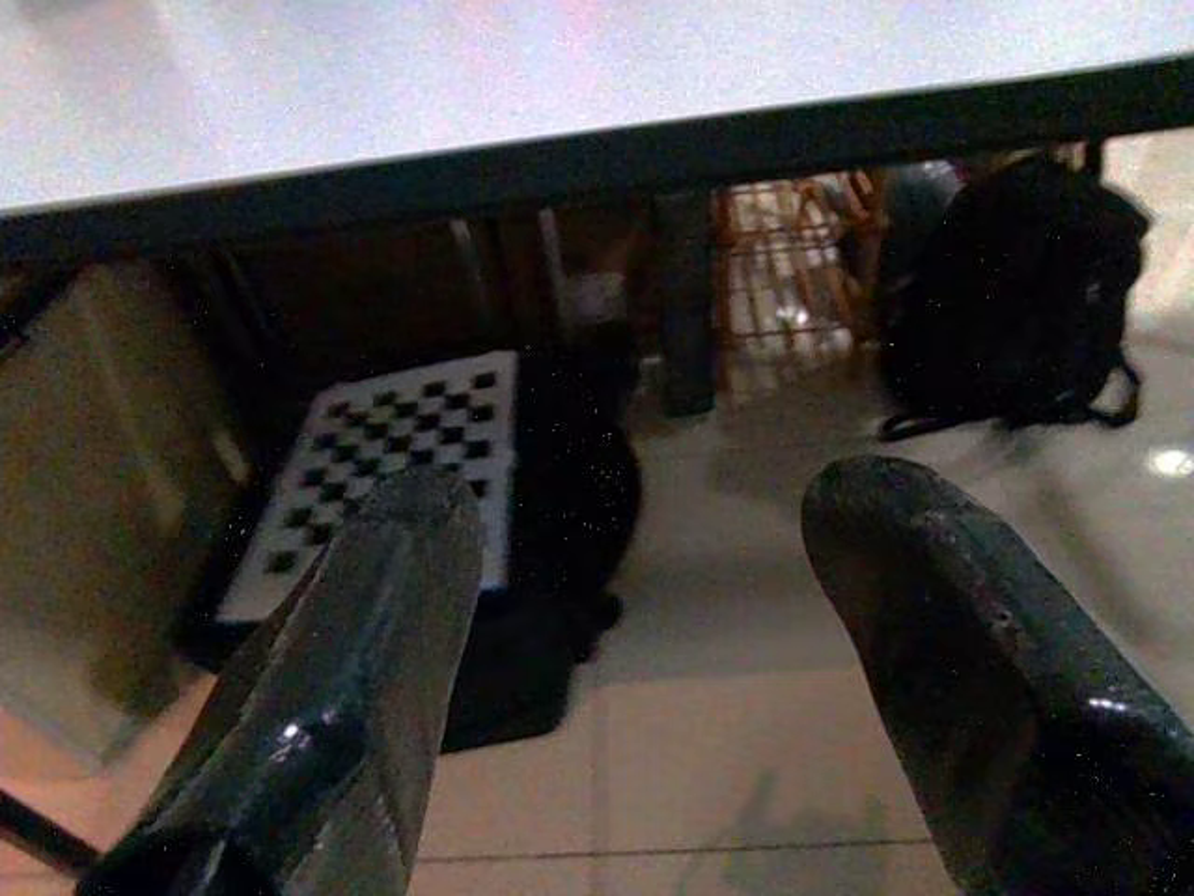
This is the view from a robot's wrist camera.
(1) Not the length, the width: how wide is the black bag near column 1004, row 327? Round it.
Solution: 31 centimetres.
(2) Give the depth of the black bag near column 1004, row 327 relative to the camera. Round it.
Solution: 96 centimetres.
